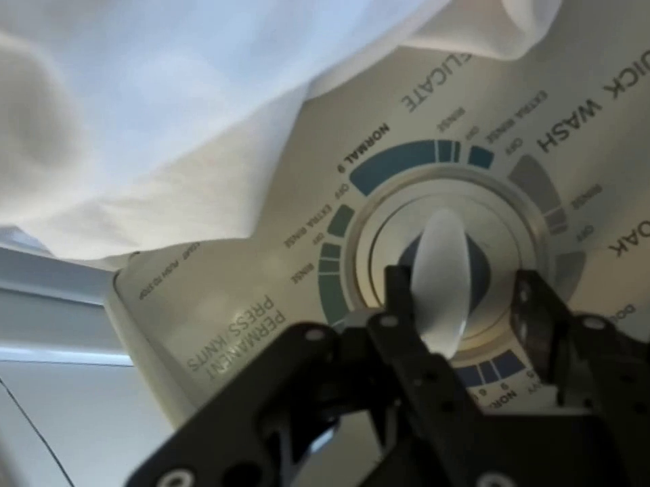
Q: Tell me which of the spot at column 600, row 88 and the spot at column 20, row 214 sits nearer to the lens.
A: the spot at column 20, row 214
Q: Tell me which of the spot at column 488, row 314 and the spot at column 146, row 277 sits nearer to the lens.
A: the spot at column 488, row 314
Q: Tell me which of the spot at column 338, row 249 and the spot at column 131, row 309 sits nearer to the lens.
A: the spot at column 338, row 249
Q: Looking at this photo, what's the depth of the spot at column 219, row 142?
A: 0.136 m
